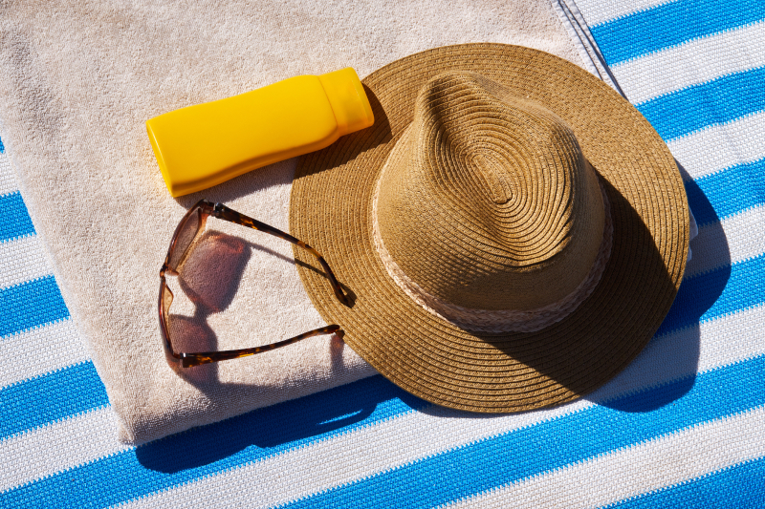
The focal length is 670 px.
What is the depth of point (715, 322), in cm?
63.4
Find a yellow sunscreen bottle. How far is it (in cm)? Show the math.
Location: (255, 128)
Endpoints: (158, 159), (364, 95)
Apparent size = √((364 − 158)² + (159 − 95)²) = 216 px
Physical size ≈ 18.8 cm
Distance from the camera = focal length × physical size / apparent size = 670 × 18.8 / 216 = 58.3 cm
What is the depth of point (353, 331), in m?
0.58
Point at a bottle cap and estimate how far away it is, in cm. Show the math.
Location: (347, 100)
Endpoints: (335, 71), (360, 128)
Apparent size = √((360 − 335)² + (128 − 71)²) = 62 px
Physical size ≈ 5.5 cm
Distance from the camera = focal length × physical size / apparent size = 670 × 5.5 / 62 = 59.4 cm
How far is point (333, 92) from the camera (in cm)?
59.5
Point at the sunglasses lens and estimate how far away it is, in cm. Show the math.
Location: (185, 239)
Endpoints: (172, 268), (197, 209)
Apparent size = √((197 − 172)² + (268 − 209)²) = 64 px
Physical size ≈ 5.5 cm
Distance from the camera = focal length × physical size / apparent size = 670 × 5.5 / 64 = 57.6 cm
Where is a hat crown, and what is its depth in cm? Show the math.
Location: (489, 200)
Endpoints: (422, 89), (554, 301)
Apparent size = √((554 − 422)² + (301 − 89)²) = 250 px
Physical size ≈ 18.6 cm
Distance from the camera = focal length × physical size / apparent size = 670 × 18.6 / 250 = 49.8 cm
